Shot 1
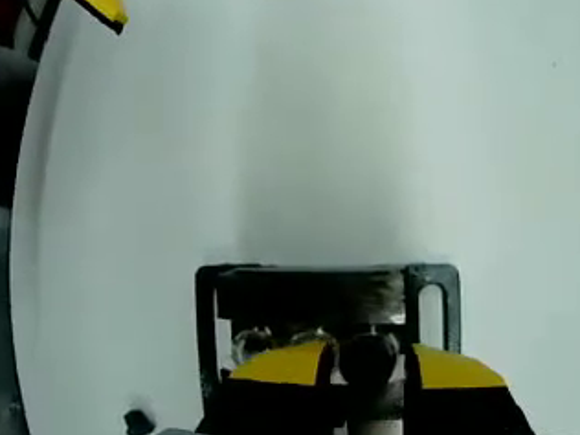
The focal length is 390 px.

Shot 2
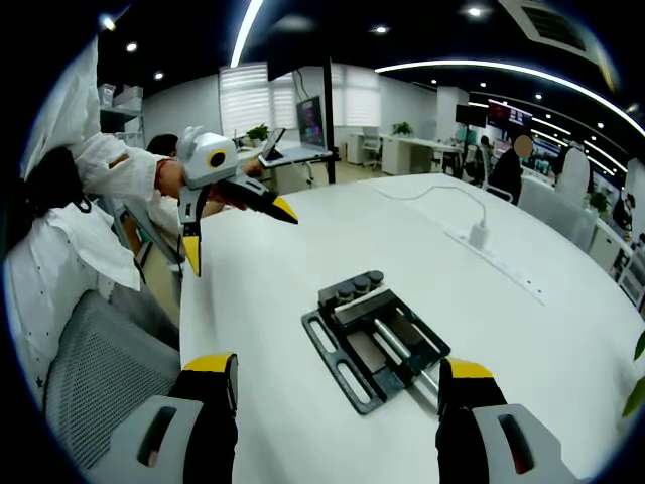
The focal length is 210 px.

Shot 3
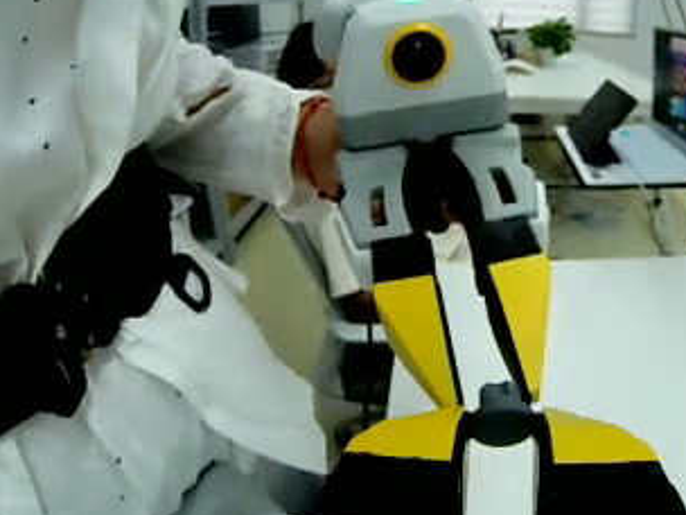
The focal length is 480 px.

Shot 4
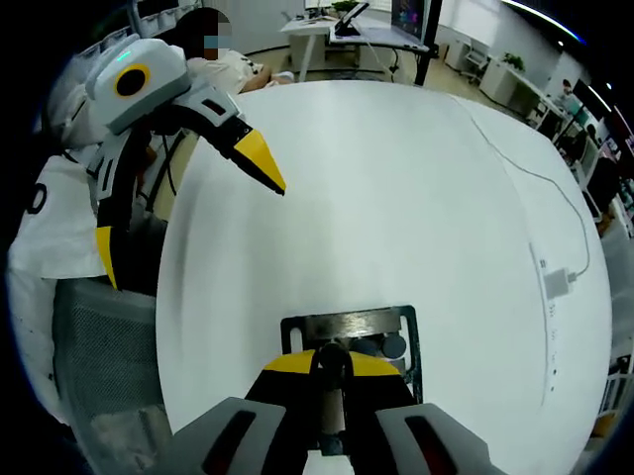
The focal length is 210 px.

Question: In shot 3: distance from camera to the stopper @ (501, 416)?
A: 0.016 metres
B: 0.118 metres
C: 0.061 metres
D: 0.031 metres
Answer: B

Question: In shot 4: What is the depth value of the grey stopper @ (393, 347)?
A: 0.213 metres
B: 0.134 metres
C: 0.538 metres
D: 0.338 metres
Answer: B

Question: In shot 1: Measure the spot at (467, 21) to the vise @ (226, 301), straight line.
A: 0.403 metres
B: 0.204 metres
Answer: B

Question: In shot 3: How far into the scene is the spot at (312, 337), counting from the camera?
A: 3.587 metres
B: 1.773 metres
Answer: B

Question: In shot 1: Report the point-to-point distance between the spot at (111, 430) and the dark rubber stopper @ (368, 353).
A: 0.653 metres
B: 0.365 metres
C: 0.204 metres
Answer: C

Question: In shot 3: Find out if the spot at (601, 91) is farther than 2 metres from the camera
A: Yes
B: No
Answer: B

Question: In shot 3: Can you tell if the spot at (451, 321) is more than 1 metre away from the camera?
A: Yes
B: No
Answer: B

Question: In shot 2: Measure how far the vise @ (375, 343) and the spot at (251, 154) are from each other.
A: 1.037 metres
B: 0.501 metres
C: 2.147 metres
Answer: C

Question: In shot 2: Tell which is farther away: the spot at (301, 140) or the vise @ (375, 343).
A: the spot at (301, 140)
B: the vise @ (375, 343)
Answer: A

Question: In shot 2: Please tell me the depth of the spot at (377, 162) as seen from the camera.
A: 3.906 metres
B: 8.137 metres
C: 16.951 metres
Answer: A

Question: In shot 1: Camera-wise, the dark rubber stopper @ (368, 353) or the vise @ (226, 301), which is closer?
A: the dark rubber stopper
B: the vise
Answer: A

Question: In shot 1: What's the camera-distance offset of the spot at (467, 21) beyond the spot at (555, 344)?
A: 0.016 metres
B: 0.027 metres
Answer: B

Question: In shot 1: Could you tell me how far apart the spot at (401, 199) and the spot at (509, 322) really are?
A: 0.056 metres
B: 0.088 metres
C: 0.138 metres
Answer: B

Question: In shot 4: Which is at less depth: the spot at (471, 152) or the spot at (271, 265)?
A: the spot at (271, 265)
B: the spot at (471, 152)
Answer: A

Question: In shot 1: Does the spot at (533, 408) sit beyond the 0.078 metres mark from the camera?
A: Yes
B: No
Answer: A

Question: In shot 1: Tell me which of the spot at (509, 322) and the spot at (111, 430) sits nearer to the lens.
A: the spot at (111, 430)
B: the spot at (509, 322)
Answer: B

